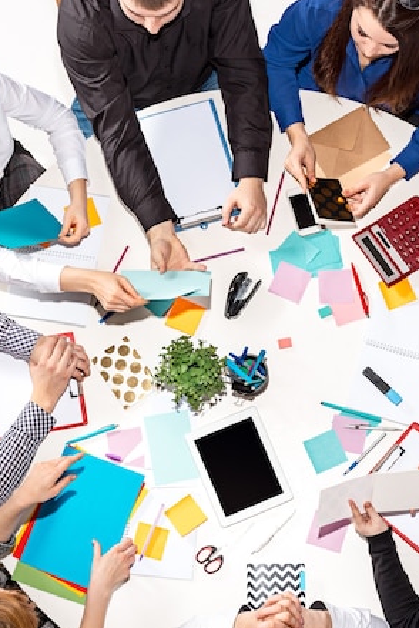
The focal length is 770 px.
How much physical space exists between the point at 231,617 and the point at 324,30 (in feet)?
5.27

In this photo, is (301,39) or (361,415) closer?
(361,415)

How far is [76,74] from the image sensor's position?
2.16 meters

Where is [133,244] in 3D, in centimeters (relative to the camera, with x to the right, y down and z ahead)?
(-20, -19, 208)

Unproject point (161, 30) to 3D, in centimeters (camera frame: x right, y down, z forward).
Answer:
(-13, -78, 216)

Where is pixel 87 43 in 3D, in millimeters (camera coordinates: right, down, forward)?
(-322, -716, 2090)

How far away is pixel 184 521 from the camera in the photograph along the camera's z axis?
1.84 metres

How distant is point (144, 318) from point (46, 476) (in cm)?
46

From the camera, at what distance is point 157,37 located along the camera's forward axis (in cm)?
217

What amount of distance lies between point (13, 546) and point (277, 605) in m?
0.66

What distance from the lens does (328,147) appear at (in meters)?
2.16

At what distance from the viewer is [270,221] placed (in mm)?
2073

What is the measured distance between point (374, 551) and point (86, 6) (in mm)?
1562

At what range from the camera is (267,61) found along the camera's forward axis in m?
2.32

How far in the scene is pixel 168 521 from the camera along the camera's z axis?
1843mm

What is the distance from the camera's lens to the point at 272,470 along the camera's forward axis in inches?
72.9

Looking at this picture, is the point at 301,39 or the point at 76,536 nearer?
the point at 76,536

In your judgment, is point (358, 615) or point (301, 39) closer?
point (358, 615)

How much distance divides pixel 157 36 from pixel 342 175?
0.64 metres

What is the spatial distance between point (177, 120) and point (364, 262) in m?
0.66

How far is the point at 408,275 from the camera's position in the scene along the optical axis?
199 cm
